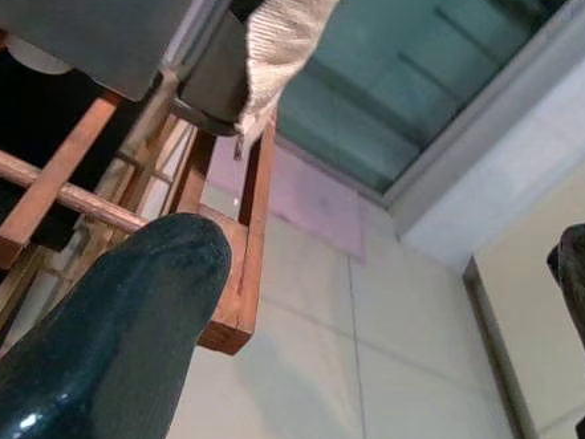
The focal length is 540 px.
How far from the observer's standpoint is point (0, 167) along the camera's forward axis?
206 mm

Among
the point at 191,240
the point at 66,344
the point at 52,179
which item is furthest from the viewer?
the point at 52,179

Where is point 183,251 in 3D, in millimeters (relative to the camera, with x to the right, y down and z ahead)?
(-16, 5, 83)

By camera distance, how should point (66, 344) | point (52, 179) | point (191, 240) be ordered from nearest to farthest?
point (66, 344), point (191, 240), point (52, 179)

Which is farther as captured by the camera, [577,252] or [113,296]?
[577,252]

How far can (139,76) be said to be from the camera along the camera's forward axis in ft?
0.757

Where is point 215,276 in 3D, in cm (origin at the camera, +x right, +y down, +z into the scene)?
(-1.3, 1.0, 9.5)

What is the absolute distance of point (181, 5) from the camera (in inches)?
8.20

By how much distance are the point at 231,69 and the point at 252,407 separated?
833 mm

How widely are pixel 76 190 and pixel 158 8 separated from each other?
0.078 meters

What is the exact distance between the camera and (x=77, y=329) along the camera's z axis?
0.208ft

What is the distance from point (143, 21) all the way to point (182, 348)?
16.8cm

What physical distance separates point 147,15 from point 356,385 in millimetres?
1026

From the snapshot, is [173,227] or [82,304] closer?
[82,304]

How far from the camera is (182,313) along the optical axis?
3.23 inches

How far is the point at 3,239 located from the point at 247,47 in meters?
0.114

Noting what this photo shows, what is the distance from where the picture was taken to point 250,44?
21.5 centimetres

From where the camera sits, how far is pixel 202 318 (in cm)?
9.4

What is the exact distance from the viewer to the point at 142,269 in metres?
0.073

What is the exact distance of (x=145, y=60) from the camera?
226mm

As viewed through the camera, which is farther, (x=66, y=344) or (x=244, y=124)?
(x=244, y=124)

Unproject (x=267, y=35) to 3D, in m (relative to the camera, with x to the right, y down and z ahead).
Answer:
(-0.010, -0.073, 0.211)

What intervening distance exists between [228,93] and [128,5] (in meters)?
0.051
